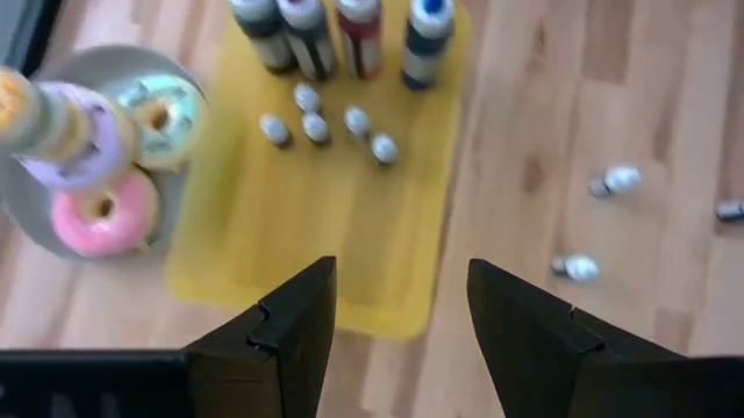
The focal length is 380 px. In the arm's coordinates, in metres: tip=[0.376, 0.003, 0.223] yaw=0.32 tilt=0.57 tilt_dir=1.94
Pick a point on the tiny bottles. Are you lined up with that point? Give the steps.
Tiny bottles: pixel (316, 128)
Where the gripper would land: (396, 290)
Gap right in the picture ≈ -0.063 m
Gap up in the picture ≈ 0.126 m
Picture right, in the arm's axes = (cos(yaw), sin(yaw)) = (cos(0.32), sin(0.32)) = (0.949, 0.315)
Picture up, in the arm's axes = (-sin(yaw), cos(yaw)) = (-0.315, 0.949)
Move = gap right * picture right + gap up * picture up = -0.063 * (0.949, 0.315) + 0.126 * (-0.315, 0.949) = (-0.099, 0.100) m
Target = tip + move = (0.376, 0.003) + (-0.099, 0.100) = (0.277, 0.103) m
Distance to move = sqrt((-0.099)^2 + 0.100^2) = 0.141 m
Lined up (within 0.02 m)? 0.141 >= 0.02, so no
